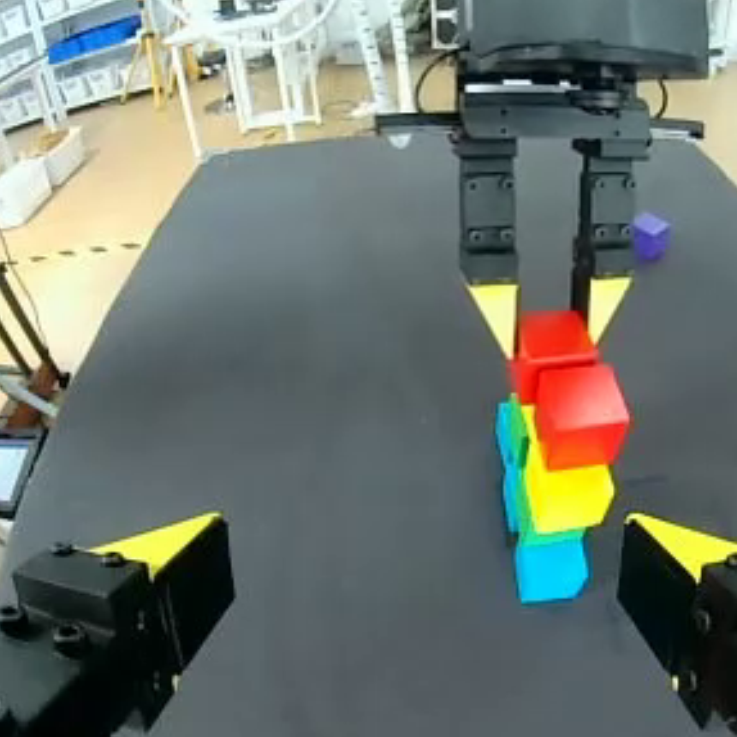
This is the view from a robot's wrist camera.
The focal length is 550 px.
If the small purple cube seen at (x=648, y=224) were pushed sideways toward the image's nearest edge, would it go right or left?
right
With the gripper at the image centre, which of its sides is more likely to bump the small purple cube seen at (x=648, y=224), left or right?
right
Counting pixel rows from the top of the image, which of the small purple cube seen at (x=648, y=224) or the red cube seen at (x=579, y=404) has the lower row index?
the small purple cube
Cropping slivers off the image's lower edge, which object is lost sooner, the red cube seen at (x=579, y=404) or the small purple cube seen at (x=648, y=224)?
the red cube
